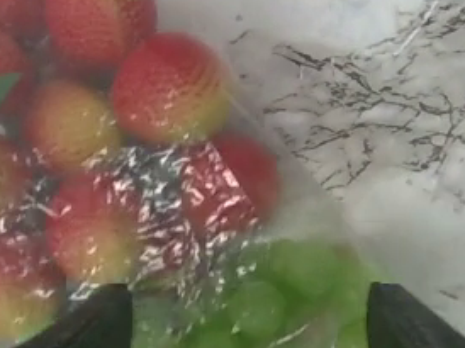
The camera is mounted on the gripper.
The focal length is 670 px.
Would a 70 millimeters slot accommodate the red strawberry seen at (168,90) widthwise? Yes.
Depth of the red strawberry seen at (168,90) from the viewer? About 205 millimeters.
